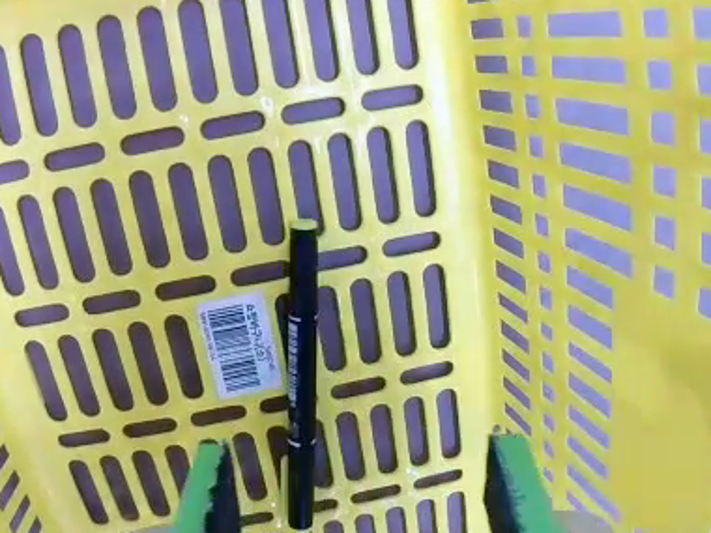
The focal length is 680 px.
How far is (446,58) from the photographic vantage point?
0.737ft

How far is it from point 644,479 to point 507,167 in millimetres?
106

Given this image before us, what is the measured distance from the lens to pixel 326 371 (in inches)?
10.01

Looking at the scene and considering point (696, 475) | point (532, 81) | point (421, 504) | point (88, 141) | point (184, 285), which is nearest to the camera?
point (696, 475)

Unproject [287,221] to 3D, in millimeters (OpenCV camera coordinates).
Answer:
(-24, -16, 233)

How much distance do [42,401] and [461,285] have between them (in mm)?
167

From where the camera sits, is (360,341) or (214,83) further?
(360,341)

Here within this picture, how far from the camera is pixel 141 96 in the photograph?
0.692 feet

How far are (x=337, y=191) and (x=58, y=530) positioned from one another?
0.183 metres

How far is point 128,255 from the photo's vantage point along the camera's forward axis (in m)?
0.228

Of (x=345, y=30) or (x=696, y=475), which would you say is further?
(x=345, y=30)

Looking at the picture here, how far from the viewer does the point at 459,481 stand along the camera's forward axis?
28.3cm

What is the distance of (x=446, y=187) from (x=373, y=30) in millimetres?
61

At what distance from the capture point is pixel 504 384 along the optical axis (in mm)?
256

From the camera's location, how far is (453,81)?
0.227 metres

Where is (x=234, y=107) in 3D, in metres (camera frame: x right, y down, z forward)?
(-0.040, -0.053, 0.218)

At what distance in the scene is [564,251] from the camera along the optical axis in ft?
0.630

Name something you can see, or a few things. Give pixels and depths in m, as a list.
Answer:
- basket (642, 184): 0.149 m
- slim black pen (300, 373): 0.240 m
